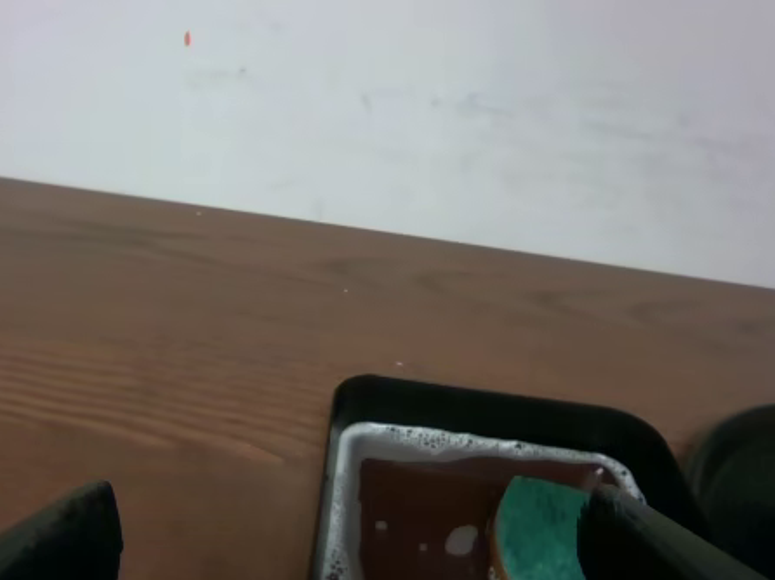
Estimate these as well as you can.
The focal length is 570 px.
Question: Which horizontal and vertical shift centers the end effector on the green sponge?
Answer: 8.2 cm to the right, 13.5 cm down

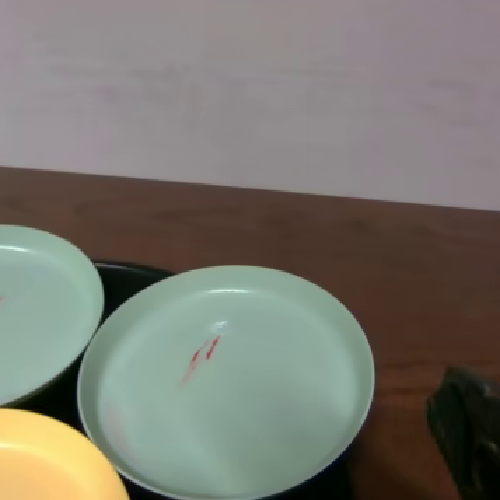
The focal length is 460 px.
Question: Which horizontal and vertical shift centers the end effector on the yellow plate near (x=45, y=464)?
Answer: 8.6 cm to the left, 14.4 cm down

